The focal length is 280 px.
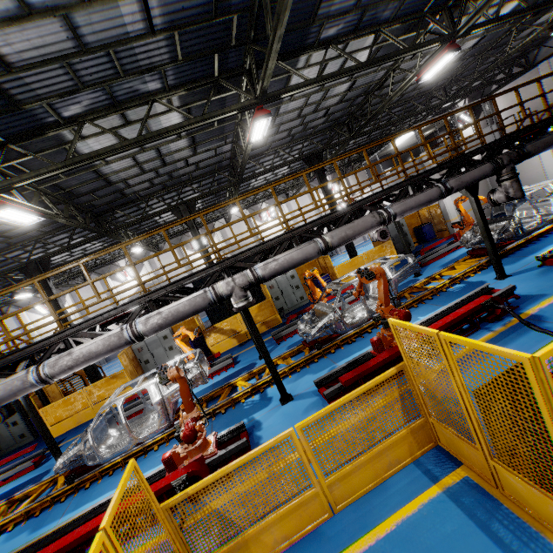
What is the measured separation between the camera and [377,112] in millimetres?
14412

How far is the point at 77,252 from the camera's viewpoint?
768 inches

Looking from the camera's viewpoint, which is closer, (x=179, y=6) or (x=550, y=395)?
(x=550, y=395)

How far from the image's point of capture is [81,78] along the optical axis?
629 centimetres

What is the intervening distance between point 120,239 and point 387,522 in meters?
17.5

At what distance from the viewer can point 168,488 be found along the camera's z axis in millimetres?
5428

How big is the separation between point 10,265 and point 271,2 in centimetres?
1908

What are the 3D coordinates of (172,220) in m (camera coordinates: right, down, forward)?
(-8.28, -4.45, 22.19)

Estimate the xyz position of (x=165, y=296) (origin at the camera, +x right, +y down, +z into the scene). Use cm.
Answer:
(-277, 50, 690)

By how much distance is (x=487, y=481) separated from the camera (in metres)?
3.69

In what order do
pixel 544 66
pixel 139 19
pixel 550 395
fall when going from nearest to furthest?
pixel 550 395
pixel 139 19
pixel 544 66

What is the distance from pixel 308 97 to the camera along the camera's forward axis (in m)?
11.9

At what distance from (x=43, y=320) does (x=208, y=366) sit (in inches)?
1051

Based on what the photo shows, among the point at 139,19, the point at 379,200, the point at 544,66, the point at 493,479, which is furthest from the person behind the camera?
the point at 544,66

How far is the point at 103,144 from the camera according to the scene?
8.94m

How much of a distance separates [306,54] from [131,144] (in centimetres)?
605

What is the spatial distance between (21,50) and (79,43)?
3.27ft

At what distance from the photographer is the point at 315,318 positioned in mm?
10584

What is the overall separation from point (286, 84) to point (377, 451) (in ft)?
37.5

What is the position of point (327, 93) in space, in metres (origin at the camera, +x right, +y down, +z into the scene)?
(2.21, -8.02, 12.21)

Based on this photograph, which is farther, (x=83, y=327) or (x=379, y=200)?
(x=379, y=200)

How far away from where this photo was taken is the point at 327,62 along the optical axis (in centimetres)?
984

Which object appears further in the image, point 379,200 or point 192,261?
point 379,200
